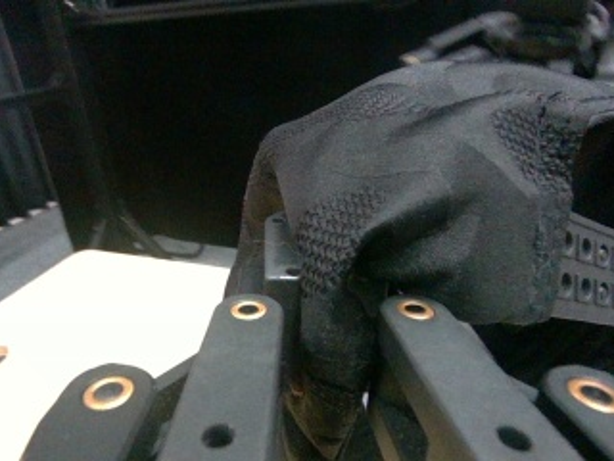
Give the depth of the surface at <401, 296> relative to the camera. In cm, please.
About 8cm
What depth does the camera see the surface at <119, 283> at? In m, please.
About 0.58m
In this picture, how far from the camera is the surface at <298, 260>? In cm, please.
About 9cm
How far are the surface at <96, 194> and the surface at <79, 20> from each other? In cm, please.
About 60cm
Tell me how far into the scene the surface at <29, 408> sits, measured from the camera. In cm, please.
About 38cm
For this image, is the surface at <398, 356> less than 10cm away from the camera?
Yes
